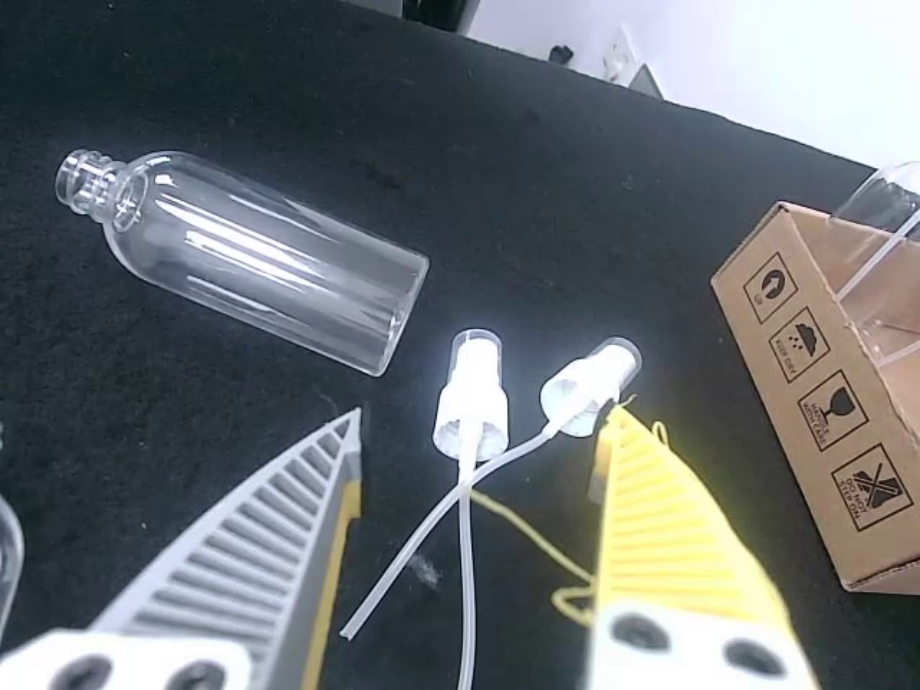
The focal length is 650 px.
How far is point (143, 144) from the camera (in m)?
0.264
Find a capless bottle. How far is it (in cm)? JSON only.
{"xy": [245, 260], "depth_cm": 20.6}
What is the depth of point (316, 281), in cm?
20.4
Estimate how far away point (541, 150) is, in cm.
35.8
